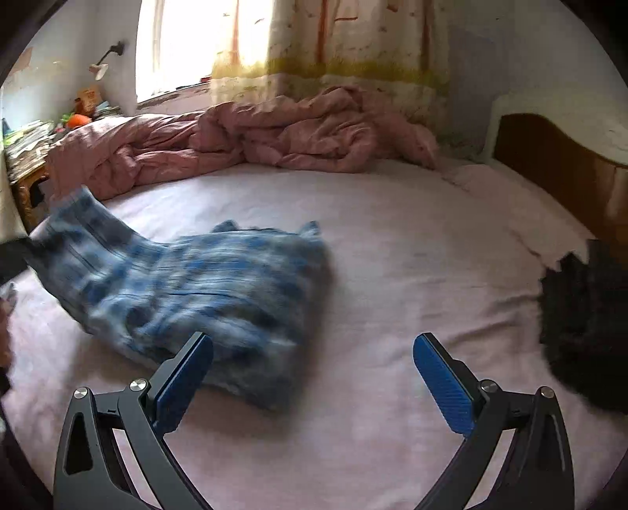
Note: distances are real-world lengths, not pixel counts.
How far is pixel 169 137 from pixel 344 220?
659mm

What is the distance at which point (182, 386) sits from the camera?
7.3 cm

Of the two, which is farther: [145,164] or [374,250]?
[145,164]

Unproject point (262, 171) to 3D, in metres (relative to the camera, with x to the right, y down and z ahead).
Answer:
(-0.140, -0.262, 0.640)

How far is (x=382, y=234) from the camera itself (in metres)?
0.403

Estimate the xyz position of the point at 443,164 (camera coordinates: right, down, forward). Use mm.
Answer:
(505, -384, 771)

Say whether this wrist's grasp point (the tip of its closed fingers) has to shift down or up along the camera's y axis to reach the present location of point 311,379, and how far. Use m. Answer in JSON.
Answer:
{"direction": "down", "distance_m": 0.068}

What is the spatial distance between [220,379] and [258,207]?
14.55 inches

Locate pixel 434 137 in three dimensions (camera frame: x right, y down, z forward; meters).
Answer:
(0.463, -0.479, 0.740)

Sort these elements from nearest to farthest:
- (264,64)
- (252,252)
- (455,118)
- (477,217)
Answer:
1. (252,252)
2. (477,217)
3. (264,64)
4. (455,118)

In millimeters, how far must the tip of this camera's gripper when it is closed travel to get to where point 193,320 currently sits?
107

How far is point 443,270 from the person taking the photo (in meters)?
0.327

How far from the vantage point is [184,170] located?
613 mm

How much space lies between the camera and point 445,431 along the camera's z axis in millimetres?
148

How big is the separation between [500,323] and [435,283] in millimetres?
112

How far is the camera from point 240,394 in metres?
0.176

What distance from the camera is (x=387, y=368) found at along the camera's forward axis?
205 mm

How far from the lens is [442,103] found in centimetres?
84.7

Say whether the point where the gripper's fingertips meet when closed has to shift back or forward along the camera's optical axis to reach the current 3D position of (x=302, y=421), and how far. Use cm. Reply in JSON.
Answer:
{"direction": "forward", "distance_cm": 4.1}

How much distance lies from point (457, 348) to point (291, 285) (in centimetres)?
19.2

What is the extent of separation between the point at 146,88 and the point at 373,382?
6.192ft

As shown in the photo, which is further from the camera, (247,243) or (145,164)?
(145,164)

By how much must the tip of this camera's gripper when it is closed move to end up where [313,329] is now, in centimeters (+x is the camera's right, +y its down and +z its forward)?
(0.0, 3.2, 11.8)

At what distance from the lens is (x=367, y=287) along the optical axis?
300mm

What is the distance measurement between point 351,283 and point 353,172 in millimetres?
442

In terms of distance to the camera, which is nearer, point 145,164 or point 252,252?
point 252,252

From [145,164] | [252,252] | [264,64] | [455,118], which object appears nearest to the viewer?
[252,252]
